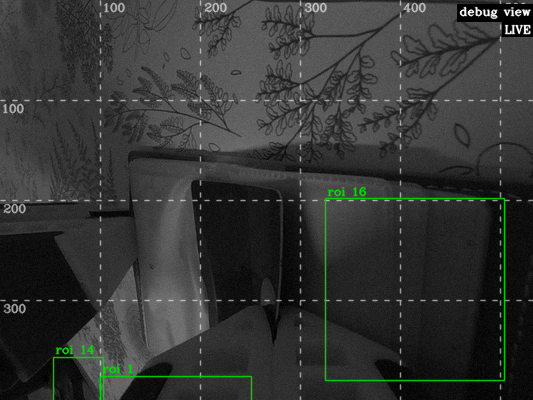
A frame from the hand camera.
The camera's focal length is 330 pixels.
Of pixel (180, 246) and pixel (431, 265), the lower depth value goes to pixel (431, 265).
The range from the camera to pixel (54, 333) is 4.9 inches.
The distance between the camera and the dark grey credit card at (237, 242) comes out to 4.4 inches.
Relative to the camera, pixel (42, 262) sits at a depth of 4.7 inches.
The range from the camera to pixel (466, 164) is 2.5 inches.
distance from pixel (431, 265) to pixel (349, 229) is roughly 0.8 inches
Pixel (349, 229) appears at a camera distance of 3.4 inches.
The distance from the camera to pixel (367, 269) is 3.3 inches.
